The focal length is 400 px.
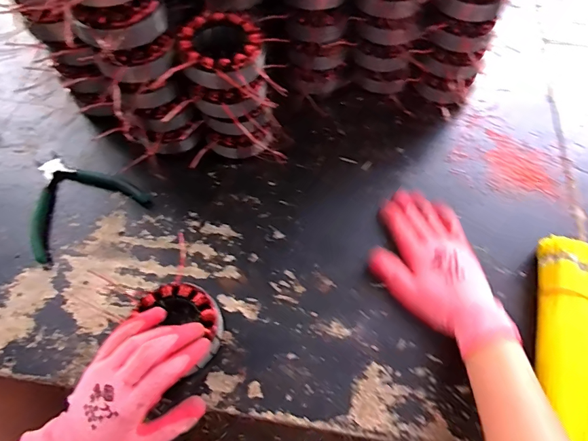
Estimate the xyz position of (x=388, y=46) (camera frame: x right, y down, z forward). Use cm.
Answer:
(12.3, -22.6, 52.0)

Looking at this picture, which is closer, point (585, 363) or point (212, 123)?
point (585, 363)

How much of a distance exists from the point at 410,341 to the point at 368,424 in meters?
0.093

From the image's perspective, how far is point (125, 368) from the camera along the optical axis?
34.3cm

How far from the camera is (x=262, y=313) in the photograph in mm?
428

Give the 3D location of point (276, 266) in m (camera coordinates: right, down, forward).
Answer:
(-0.020, 0.053, 0.455)

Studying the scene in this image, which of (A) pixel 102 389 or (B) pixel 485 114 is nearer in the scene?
(A) pixel 102 389

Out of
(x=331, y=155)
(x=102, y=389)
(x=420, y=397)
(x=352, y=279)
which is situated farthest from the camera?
(x=331, y=155)

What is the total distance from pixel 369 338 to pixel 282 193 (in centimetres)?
20.2

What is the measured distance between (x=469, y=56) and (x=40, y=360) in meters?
0.601

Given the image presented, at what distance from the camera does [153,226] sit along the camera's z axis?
476 mm

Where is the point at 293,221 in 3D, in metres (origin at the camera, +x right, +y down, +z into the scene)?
(0.000, 0.001, 0.484)

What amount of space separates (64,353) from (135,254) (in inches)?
4.81

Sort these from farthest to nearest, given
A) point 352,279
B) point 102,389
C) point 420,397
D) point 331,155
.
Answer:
point 331,155 > point 352,279 > point 420,397 > point 102,389

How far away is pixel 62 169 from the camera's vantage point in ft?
1.656

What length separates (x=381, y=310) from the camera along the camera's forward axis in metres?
0.435

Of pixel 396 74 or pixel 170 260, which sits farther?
pixel 396 74

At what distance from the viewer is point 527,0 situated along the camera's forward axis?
661 millimetres

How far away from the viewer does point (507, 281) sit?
451 millimetres

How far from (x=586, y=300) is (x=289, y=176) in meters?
0.344

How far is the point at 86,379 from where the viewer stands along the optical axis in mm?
361

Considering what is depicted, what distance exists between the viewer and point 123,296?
43.3 centimetres

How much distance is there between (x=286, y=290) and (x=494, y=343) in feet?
0.684
